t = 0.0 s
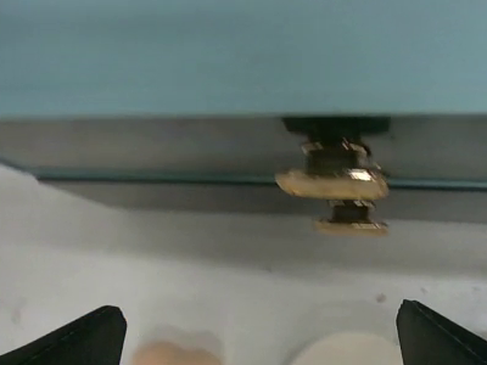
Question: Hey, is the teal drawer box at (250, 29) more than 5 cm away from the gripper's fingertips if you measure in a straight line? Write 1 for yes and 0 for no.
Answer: 1

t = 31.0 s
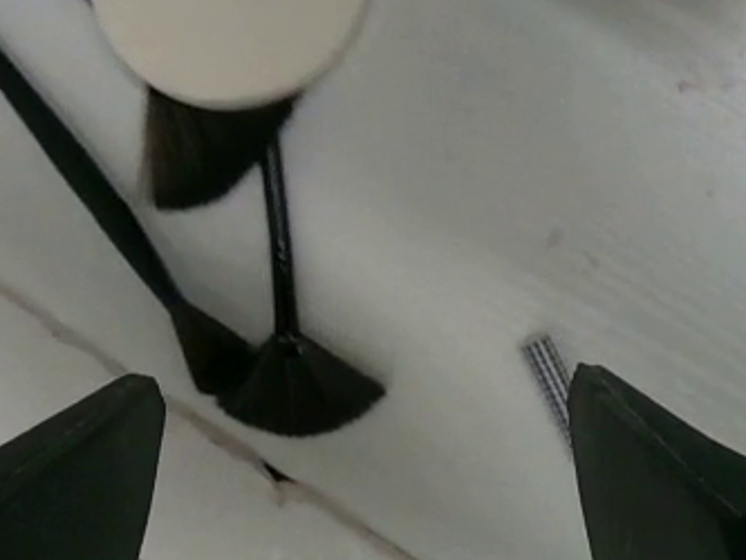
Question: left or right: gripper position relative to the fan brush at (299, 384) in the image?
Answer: right

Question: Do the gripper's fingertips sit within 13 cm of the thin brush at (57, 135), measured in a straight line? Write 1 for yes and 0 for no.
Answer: 0

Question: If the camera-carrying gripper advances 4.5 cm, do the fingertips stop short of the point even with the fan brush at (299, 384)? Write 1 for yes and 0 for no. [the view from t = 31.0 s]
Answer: 1

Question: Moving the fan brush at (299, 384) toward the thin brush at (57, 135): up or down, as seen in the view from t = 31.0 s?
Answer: up

